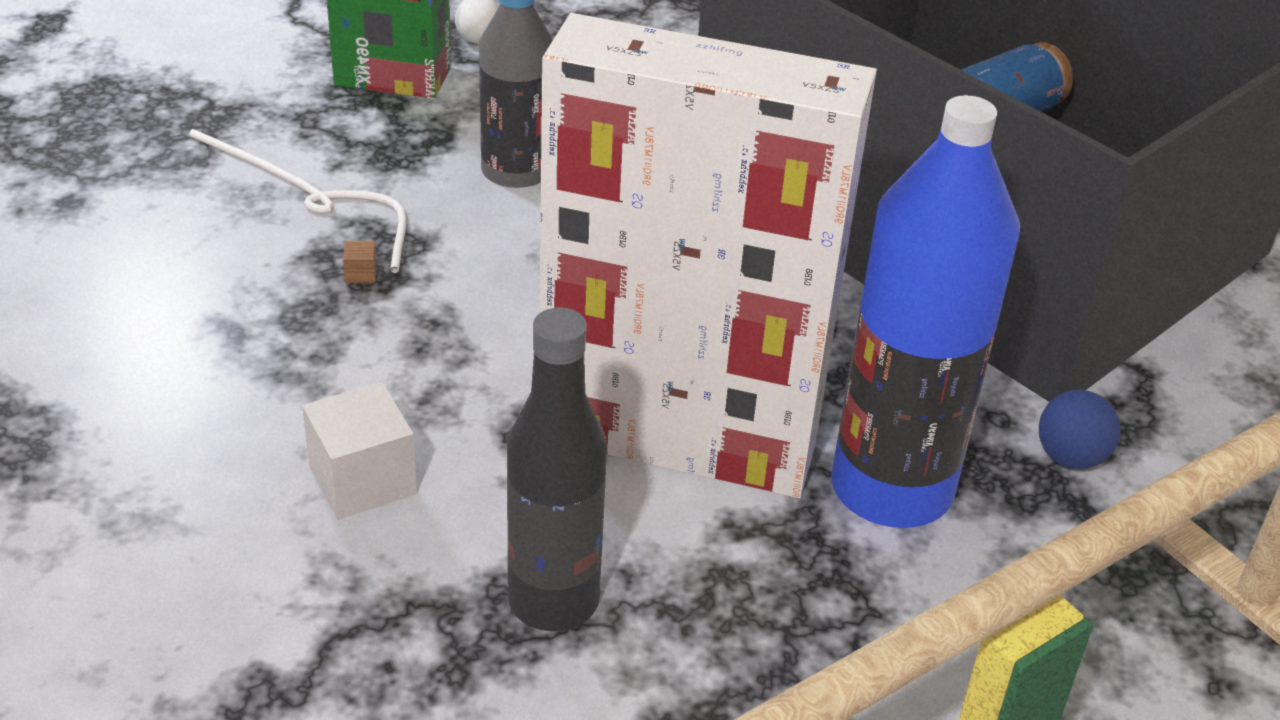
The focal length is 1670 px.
Input: Please estimate how far the sponge at x=1028, y=666 lies from the point at x=493, y=419. A rough figure will do.
Output: 479 mm.
Input: What distance is the sponge at x=1028, y=666 from the camera at? A rough figure will do.
Output: 867 mm.
Input: Out of the point at x=493, y=419 and the box at x=700, y=239, which one is the farther away?
Output: The point at x=493, y=419.
